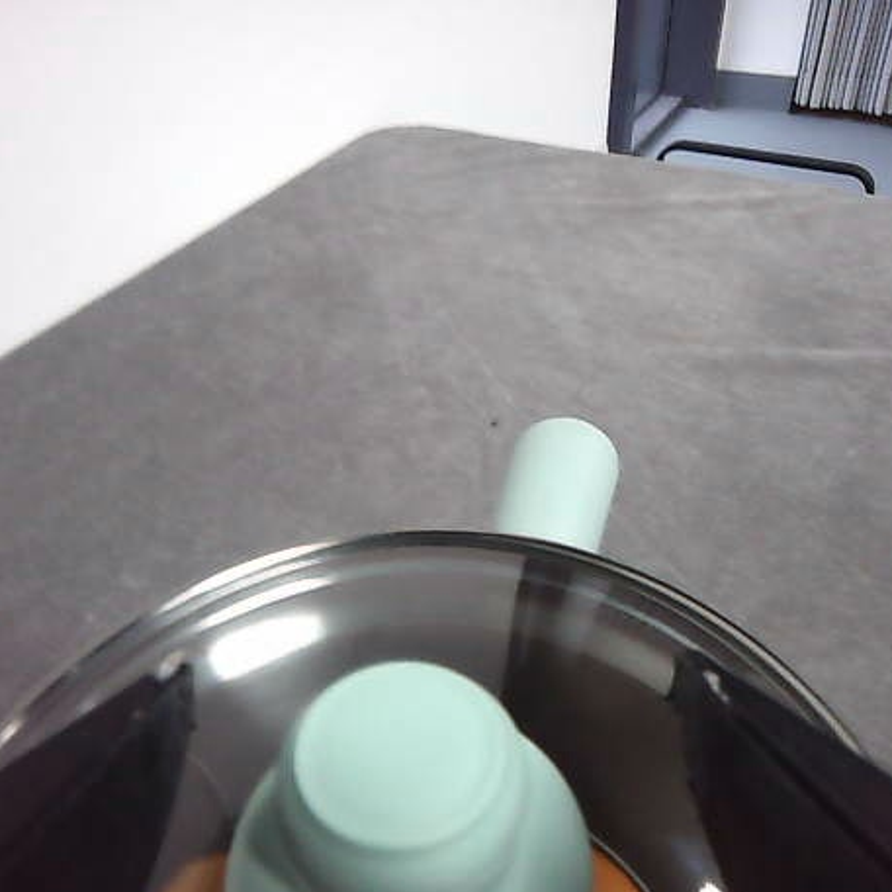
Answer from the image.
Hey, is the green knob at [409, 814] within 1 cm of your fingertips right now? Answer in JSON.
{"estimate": false}
